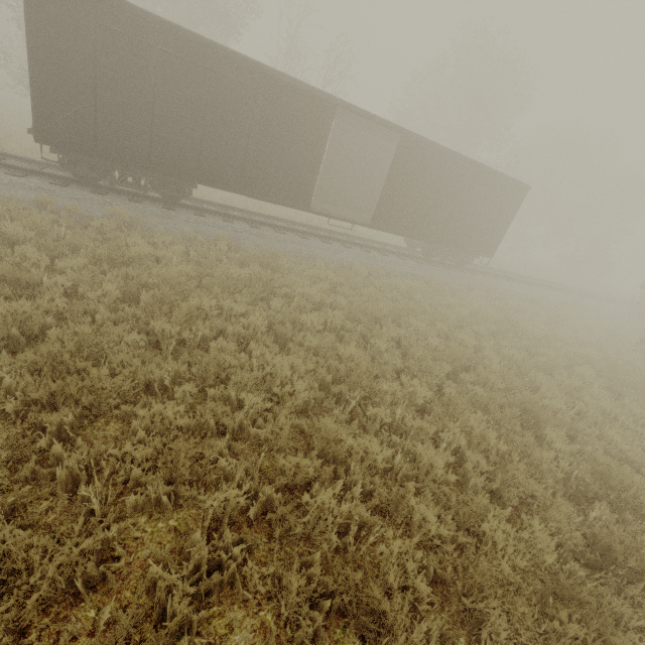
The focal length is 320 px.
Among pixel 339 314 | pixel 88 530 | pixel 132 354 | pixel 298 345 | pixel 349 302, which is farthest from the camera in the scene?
pixel 349 302

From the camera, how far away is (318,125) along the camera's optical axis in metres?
10.7

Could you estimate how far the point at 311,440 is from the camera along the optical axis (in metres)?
4.40

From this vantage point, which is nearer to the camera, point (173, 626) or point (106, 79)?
point (173, 626)

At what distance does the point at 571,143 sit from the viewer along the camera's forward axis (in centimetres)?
3294

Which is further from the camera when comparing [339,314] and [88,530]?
[339,314]

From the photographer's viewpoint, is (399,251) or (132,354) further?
(399,251)

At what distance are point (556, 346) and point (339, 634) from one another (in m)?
12.3

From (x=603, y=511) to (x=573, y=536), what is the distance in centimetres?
108

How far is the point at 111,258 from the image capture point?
7.19 meters

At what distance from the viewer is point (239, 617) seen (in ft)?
8.76

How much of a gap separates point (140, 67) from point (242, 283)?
248 inches

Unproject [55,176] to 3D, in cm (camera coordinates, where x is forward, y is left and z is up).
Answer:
(980, 810, 442)

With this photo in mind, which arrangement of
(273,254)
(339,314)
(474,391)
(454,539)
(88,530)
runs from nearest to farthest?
(88,530)
(454,539)
(474,391)
(339,314)
(273,254)

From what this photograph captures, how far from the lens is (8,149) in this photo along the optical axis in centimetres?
1225

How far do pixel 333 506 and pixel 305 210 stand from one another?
1047 centimetres

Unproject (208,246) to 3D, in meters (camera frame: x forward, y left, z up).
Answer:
(9.74, 3.46, 2.30)

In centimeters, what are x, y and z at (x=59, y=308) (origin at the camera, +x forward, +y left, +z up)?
(517, 421, 22)

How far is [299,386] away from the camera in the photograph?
15.5 ft

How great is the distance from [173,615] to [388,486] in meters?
2.54

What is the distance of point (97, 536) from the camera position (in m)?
2.64

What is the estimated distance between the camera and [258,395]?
4934 millimetres
